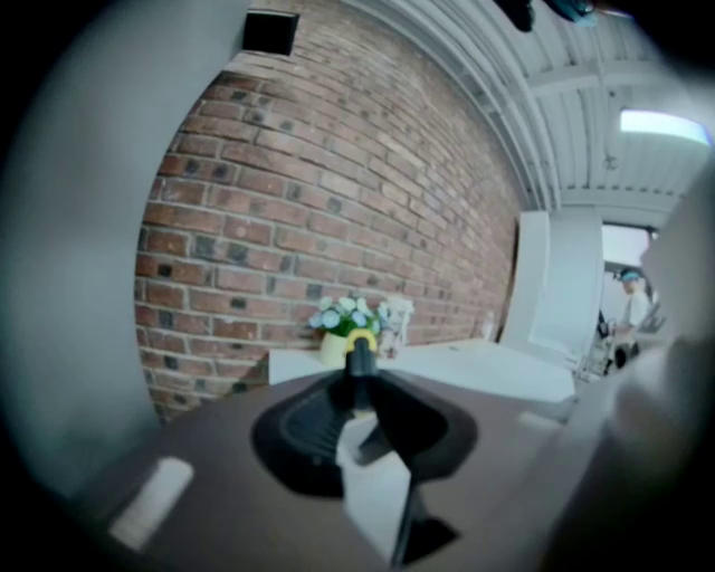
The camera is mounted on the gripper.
<question>What distance is the spot at column 340, row 239 from the camera at? Round it. Spell it out.</question>
<answer>forty-four centimetres</answer>
<question>What's the depth to the spot at column 238, row 215? Round it. Spell it out.</question>
<answer>thirty-one centimetres</answer>
<question>What's the z-distance of the spot at column 447, row 295 from the camera? Round it. Spell it out.</question>
<answer>seventy-two centimetres</answer>
